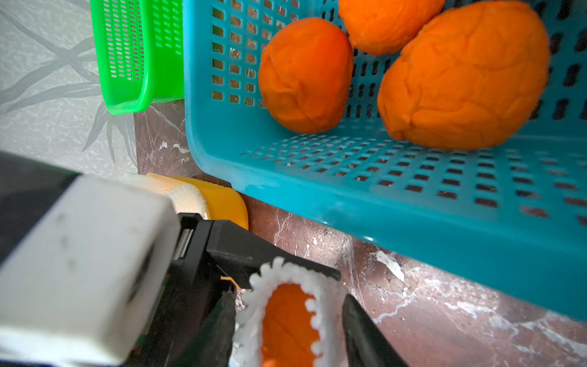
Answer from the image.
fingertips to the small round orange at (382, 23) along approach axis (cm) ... 7.7
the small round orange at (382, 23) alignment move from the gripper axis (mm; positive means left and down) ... [-52, -111]
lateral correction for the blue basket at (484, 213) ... right
